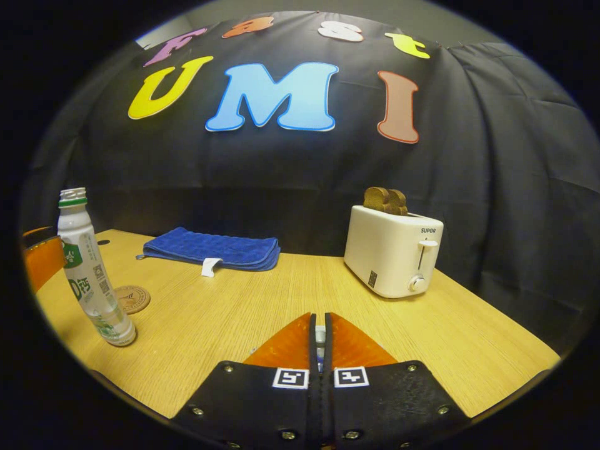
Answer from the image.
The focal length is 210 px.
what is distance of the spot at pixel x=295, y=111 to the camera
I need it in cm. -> approx. 47 centimeters
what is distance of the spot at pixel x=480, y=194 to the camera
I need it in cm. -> approx. 41 centimeters
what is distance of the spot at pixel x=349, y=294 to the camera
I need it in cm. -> approx. 33 centimeters
